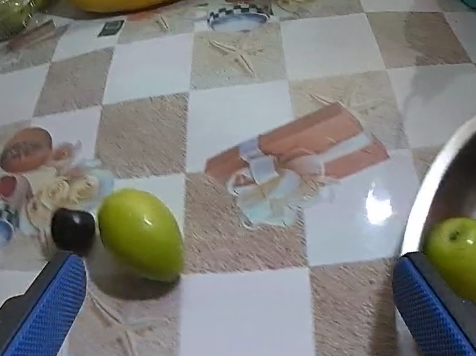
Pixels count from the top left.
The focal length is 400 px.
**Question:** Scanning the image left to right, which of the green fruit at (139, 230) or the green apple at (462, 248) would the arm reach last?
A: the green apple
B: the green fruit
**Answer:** A: the green apple

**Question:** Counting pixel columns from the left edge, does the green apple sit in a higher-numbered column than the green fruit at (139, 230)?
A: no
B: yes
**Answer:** B: yes

